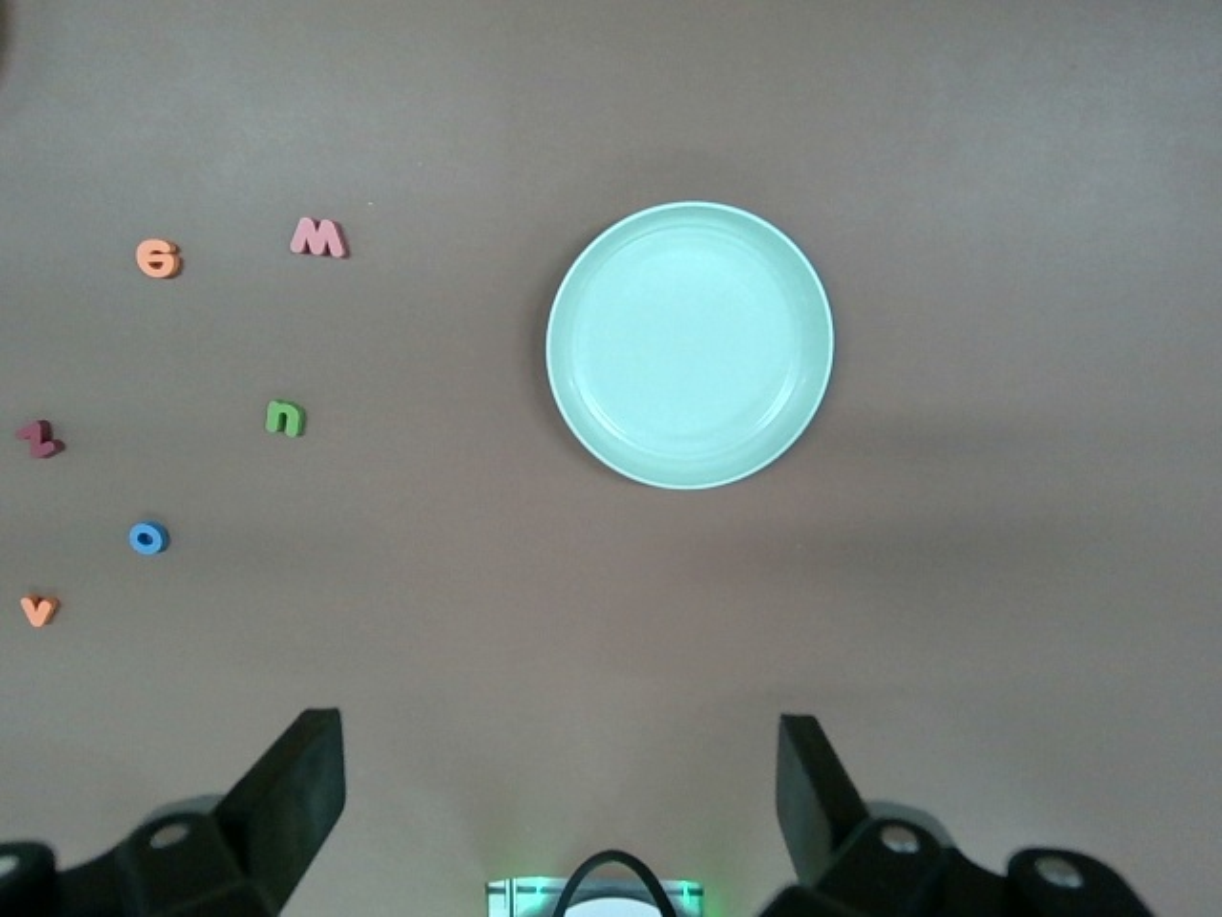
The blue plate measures 19.6 cm across.
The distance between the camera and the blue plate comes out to 52.5 cm.
